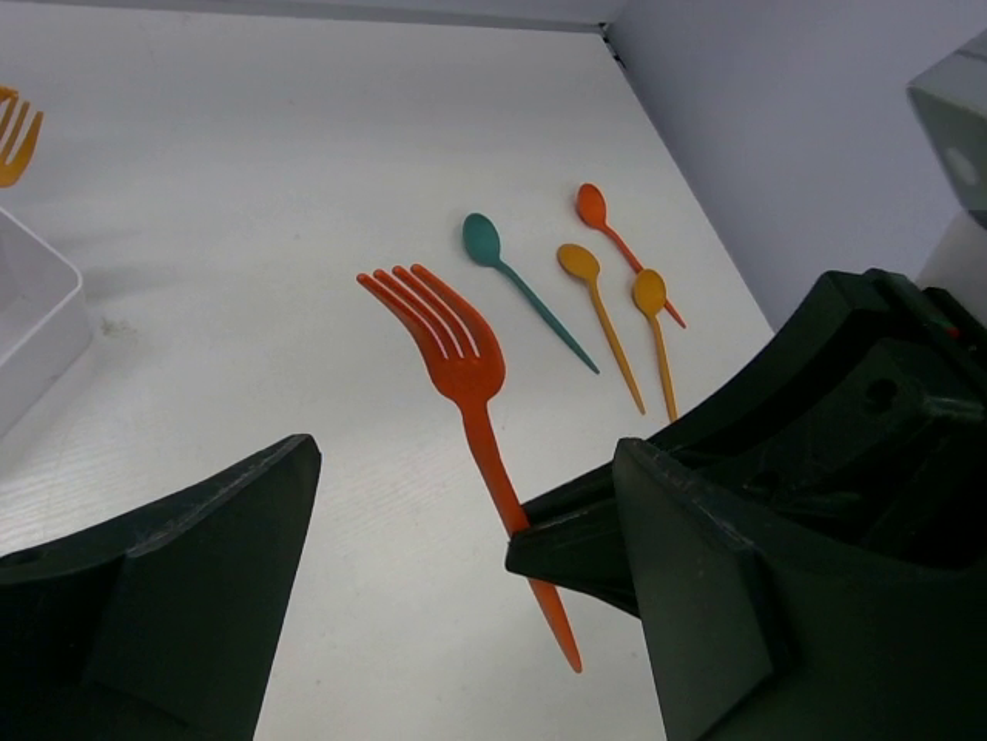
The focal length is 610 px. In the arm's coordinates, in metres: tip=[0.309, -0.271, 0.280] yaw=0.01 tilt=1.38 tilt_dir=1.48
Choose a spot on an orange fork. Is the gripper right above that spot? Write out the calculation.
Orange fork: pixel (464, 372)
Where the gripper would land: (273, 586)
Offset right in the picture ≈ -0.003 m
Offset up in the picture ≈ 0.019 m
Picture right, in the arm's axes = (cos(yaw), sin(yaw)) = (cos(0.01), sin(0.01)) = (1.000, 0.010)
Picture up, in the arm's axes = (-sin(yaw), cos(yaw)) = (-0.010, 1.000)
Move = offset right × picture right + offset up × picture up = -0.003 × (1.000, 0.010) + 0.019 × (-0.010, 1.000) = (-0.003, 0.019) m
New position = tip + move = (0.309, -0.271) + (-0.003, 0.019) = (0.306, -0.252) m
Length of the move = √((-0.003)² + 0.019²) = 0.019 m
Lined up (within 0.02 m)? 0.019 < 0.02, so yes
